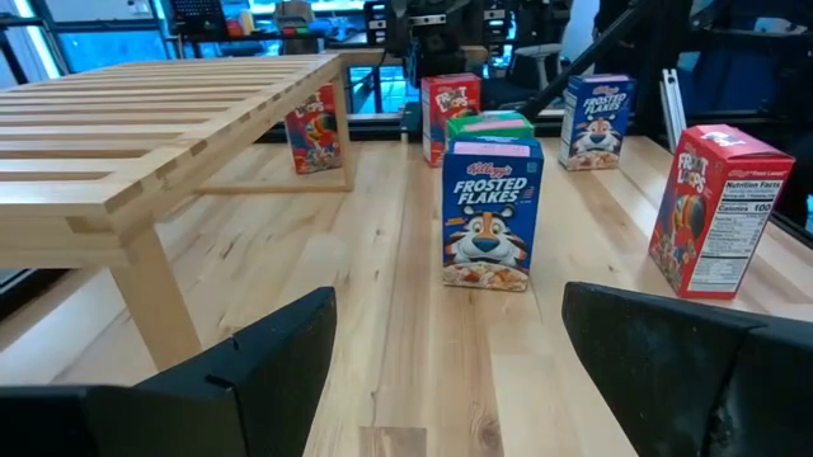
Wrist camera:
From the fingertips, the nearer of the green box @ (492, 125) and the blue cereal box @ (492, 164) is the blue cereal box.
